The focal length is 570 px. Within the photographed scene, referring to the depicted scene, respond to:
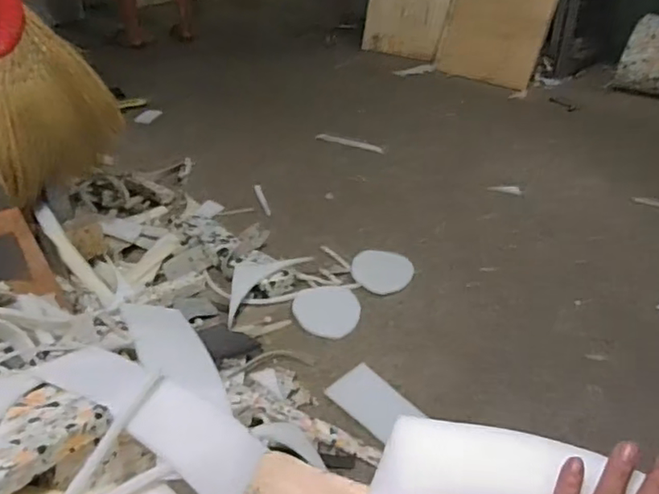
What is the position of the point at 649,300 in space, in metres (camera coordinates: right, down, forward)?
(0.790, 0.132, 1.362)

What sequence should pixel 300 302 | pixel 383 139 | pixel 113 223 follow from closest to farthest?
pixel 300 302, pixel 113 223, pixel 383 139

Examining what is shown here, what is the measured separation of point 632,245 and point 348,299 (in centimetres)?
76.2

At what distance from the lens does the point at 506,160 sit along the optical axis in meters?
1.966

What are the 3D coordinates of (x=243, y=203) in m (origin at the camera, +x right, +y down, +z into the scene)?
(-0.265, -0.136, 1.763)

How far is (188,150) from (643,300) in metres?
1.527

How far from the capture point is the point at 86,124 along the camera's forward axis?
1231 mm

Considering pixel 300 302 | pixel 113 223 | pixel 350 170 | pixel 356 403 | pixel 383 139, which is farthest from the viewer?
pixel 383 139

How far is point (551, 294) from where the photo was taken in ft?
4.372

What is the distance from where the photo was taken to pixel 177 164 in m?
1.898

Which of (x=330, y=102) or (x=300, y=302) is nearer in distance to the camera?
(x=300, y=302)

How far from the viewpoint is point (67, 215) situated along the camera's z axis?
1.291 meters

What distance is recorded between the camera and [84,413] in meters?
0.750

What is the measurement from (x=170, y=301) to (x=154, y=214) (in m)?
0.463

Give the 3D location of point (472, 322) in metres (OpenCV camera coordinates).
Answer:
(0.323, 0.169, 1.261)

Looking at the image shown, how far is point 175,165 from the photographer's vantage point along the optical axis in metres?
1.895

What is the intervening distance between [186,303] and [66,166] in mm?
388

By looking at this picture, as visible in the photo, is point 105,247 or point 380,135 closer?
point 105,247

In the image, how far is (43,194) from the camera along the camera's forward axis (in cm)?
125.3

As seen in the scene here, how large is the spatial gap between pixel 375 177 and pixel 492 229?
1.524 feet

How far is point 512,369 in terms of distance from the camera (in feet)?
3.751

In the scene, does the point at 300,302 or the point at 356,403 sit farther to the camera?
the point at 300,302

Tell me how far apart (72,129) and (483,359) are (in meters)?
0.986
